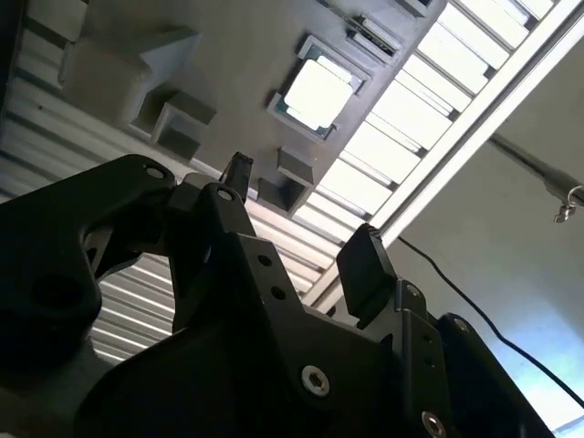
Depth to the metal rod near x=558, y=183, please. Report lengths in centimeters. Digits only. 45.7
